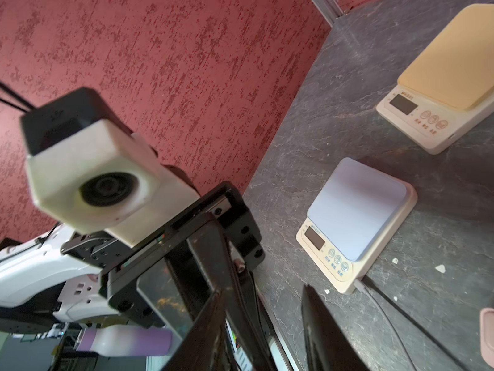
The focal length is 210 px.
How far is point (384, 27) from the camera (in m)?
0.467
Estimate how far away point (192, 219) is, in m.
0.146
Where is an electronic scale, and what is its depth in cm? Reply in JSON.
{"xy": [357, 218], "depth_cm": 31.1}
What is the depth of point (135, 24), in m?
0.483
